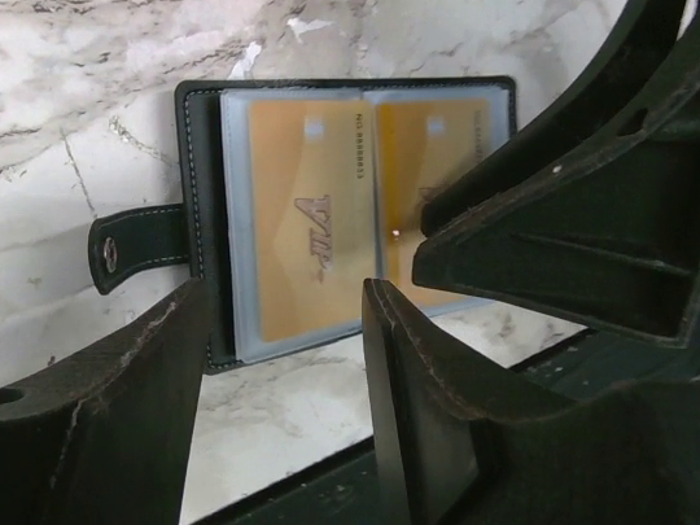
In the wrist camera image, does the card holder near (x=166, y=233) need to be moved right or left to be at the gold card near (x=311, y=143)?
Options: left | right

right

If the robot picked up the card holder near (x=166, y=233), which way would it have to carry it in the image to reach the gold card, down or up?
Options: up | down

up

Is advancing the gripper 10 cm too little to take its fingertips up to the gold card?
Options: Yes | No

No

